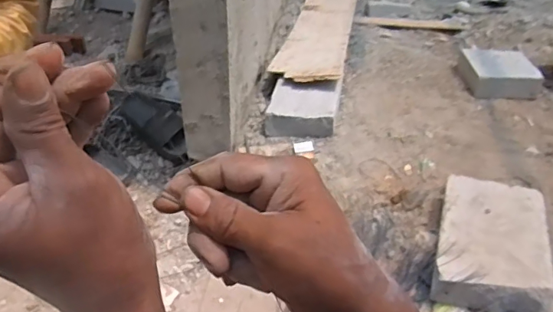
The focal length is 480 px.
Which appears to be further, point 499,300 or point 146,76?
point 146,76

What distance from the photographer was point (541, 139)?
131.7cm

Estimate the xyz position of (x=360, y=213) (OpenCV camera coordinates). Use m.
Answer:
(0.195, 0.134, 1.123)

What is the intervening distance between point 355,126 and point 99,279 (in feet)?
4.083

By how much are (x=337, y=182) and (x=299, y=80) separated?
368 mm

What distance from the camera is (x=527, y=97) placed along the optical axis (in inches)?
57.70

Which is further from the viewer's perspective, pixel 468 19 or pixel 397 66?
pixel 468 19

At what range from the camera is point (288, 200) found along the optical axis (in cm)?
25.8

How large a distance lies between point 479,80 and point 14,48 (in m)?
1.269

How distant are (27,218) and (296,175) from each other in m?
0.132

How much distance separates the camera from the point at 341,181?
1.228 metres

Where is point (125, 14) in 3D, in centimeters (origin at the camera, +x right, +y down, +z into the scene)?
(-66.6, -62.0, 208.4)

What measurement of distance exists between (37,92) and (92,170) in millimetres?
43

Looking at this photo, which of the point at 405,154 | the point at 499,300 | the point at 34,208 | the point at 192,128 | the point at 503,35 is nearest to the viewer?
the point at 34,208

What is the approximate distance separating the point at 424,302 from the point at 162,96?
3.278ft

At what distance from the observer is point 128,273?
8.67 inches

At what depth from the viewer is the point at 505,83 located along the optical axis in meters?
1.433

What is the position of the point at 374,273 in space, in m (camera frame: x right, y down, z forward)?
(0.052, 0.063, 0.259)

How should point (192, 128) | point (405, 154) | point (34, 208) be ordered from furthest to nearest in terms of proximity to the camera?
point (405, 154), point (192, 128), point (34, 208)

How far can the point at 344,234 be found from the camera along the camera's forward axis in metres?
0.255

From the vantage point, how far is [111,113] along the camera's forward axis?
1.394 metres

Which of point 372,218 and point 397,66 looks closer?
point 372,218

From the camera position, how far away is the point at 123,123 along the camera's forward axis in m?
1.340
